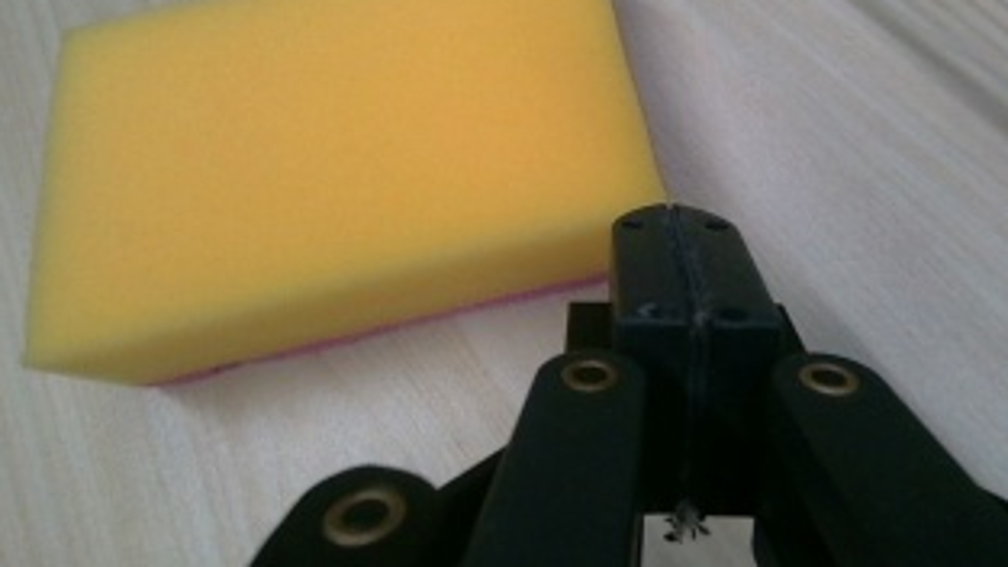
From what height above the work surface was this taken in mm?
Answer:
roughly 131 mm
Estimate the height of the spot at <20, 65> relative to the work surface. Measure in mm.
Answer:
roughly 0 mm
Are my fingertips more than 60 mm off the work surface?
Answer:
no
